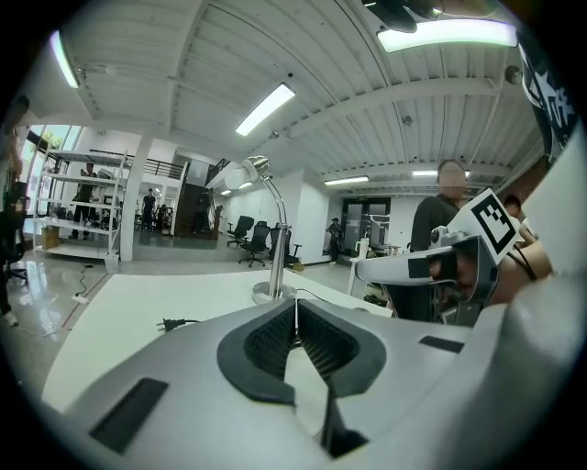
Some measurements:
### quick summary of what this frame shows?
A fisheye view over a grey gripper at a white table with a silver desk lamp and a black plug on it, in a large white workshop-style room with people, office chairs and shelving in the background.

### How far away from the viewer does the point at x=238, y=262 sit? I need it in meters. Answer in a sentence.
The camera is separated from the point at x=238, y=262 by 3.33 m.

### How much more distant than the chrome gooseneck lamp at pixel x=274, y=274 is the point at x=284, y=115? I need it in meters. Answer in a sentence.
From the viewpoint, the point at x=284, y=115 is farther than the chrome gooseneck lamp at pixel x=274, y=274 by approximately 1.44 m.

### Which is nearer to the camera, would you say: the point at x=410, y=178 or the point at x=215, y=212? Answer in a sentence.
Between the point at x=410, y=178 and the point at x=215, y=212, the lens is nearest to the point at x=410, y=178.

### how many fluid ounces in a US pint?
16 fluid ounces

